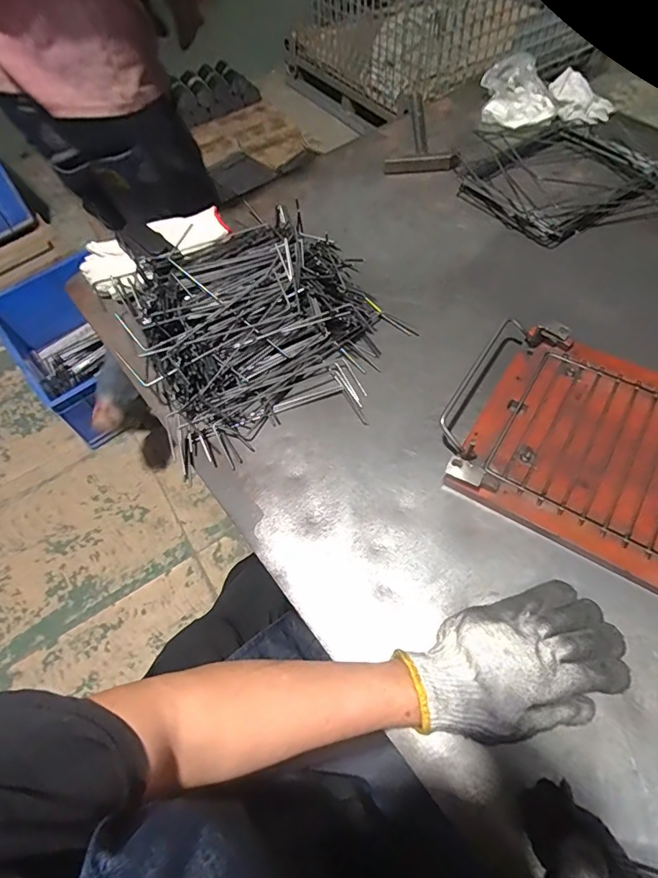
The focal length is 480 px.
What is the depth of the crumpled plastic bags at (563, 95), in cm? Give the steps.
Opposite edges: (481, 115), (614, 107)
True size ~ 23.8 cm
Size in the image = sqrt((614 - 481)**2 + (115 - 107)**2) = 133 px
Depth = focal length * true size / size in the image = 480 * 23.8 / 133 = 85.9 cm
